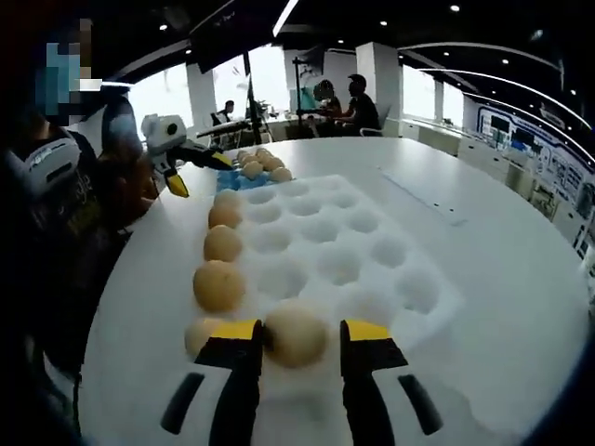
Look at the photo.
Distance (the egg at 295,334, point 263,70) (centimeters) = 499.4
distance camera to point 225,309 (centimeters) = 13.0
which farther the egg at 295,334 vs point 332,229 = point 332,229
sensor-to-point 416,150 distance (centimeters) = 70.1
